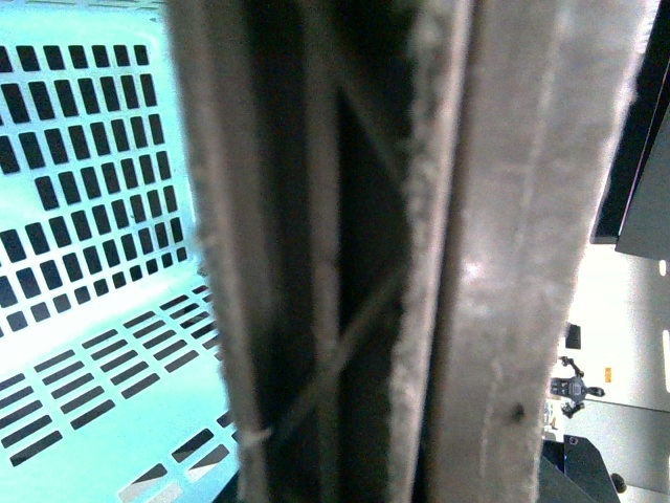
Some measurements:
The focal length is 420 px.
If I'm looking through this camera, how far away is point x=76, y=209? Answer in a sentence. -> Point x=76, y=209 sits about 0.272 m away.
In this picture, how far from the camera is point x=43, y=475? Tell me briefly. -> 0.204 m or so.
Which is farther out, point x=77, y=349 or point x=64, y=73? Answer in a sentence. -> Point x=77, y=349 is more distant.
In this image, which is closer: point x=143, y=42 or point x=168, y=171? Tell me briefly. -> point x=143, y=42
From this vantage point, how far off is point x=84, y=364? Tell me briefly. -> Roughly 0.272 m.
Distance of point x=77, y=349 relative to point x=43, y=475? Tell me briefly. -> roughly 0.096 m
